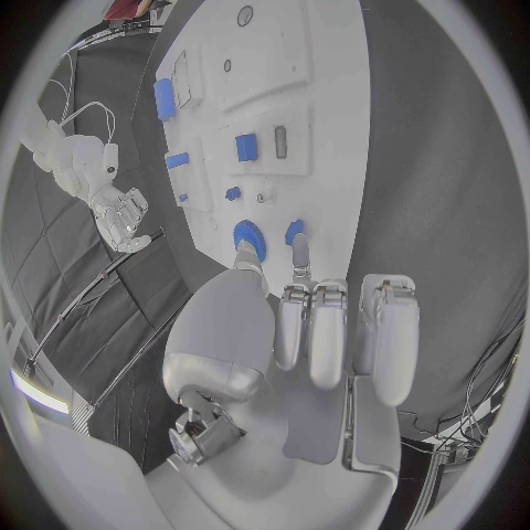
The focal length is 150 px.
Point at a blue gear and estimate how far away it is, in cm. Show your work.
Location: (247, 231)
Edges: (234, 230), (265, 246)
Size in pixels = √((265 - 234)² + (246 - 230)²) = 35 px
Physical size ≈ 5.2 cm
Distance from the camera = focal length × physical size / size in pixels = 150 × 5.2 / 35 = 22.3 cm
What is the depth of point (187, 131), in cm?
20.4
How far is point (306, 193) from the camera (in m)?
0.143
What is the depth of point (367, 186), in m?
0.107
